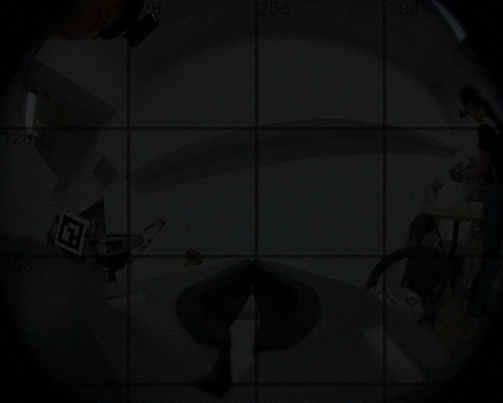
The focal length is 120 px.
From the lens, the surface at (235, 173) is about 27.4in away.
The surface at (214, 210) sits 27.6in from the camera.
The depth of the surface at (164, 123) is 24.2in.
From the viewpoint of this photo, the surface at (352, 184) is 24.1in away.
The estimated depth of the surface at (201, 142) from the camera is 22.6in.
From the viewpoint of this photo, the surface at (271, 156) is 26.7in away.
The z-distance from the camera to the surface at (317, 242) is 24.6in.
